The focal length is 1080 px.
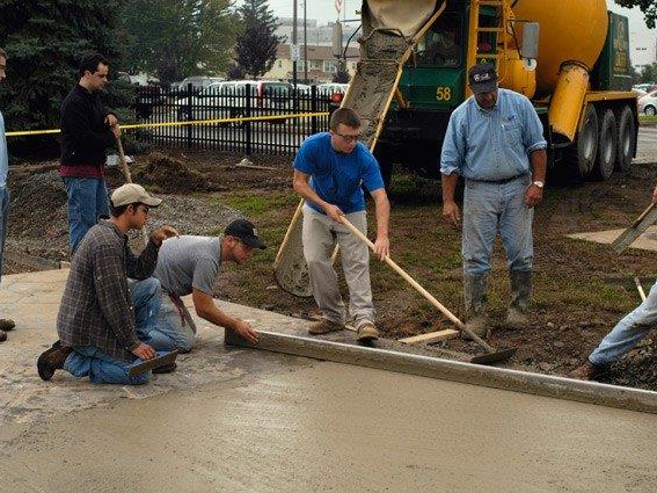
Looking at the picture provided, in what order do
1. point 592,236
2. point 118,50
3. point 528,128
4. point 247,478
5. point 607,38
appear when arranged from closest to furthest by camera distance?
point 247,478, point 528,128, point 592,236, point 607,38, point 118,50

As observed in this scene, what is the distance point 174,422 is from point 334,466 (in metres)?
1.06

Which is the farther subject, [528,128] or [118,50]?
[118,50]

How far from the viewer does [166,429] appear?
5450 mm

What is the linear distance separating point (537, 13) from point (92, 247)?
9.33 m

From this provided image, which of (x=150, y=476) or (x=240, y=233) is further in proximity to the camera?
(x=240, y=233)

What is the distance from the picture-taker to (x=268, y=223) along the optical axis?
41.1ft

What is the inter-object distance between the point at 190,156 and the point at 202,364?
15296mm

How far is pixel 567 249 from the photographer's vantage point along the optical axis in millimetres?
10709

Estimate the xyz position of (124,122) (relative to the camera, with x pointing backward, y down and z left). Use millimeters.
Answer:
(-20684, -2375, 3906)

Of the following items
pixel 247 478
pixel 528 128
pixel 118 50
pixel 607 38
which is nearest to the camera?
pixel 247 478

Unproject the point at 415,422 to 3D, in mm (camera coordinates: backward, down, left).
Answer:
(-5525, 905, -446)

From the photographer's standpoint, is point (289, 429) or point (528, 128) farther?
point (528, 128)

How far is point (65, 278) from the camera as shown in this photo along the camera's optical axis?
31.4 feet

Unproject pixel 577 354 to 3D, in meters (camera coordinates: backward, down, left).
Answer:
(-7.08, 0.71, -1.64)

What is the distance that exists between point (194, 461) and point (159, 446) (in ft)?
0.94

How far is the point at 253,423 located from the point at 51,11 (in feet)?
52.6

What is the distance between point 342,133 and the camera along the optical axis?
715 cm

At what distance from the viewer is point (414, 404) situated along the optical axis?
5845 millimetres

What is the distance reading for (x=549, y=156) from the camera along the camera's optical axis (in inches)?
555

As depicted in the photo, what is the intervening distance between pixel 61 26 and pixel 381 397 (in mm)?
15818

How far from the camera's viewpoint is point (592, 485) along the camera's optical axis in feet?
15.2

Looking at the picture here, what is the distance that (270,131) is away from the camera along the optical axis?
2243 centimetres
